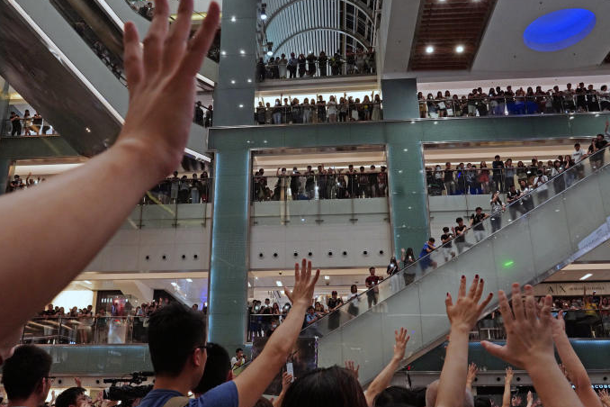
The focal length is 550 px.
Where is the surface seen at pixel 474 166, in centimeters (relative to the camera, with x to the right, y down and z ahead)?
(532, -116, 1743)

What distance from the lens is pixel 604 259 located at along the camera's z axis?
16594 millimetres

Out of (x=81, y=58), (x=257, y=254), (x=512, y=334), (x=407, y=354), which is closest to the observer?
(x=512, y=334)

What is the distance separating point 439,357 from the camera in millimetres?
12817

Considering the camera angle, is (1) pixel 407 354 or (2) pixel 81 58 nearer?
(1) pixel 407 354

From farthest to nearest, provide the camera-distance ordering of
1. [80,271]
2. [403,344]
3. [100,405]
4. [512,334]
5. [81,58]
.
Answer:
1. [81,58]
2. [100,405]
3. [403,344]
4. [512,334]
5. [80,271]

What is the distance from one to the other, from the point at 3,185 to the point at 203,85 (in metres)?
7.78

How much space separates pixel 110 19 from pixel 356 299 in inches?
478

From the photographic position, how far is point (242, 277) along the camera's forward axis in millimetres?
15657

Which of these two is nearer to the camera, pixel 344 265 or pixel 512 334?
pixel 512 334

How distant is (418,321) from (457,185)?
7.88 metres

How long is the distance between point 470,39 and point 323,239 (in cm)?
780

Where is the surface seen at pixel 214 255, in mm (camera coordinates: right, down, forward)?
(-2683, 1537, 16050)

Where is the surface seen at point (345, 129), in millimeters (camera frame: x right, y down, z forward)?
(1314, -2394, 17820)

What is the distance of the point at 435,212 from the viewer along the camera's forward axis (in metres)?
16.6

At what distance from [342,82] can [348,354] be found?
1250 cm

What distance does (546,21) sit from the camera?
1693 cm

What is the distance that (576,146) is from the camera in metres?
16.4

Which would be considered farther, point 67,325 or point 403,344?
point 67,325

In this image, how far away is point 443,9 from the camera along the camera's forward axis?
1607 centimetres

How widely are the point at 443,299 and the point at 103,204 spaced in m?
9.76

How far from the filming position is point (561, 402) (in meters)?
1.37

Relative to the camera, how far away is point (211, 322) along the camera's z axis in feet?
49.6
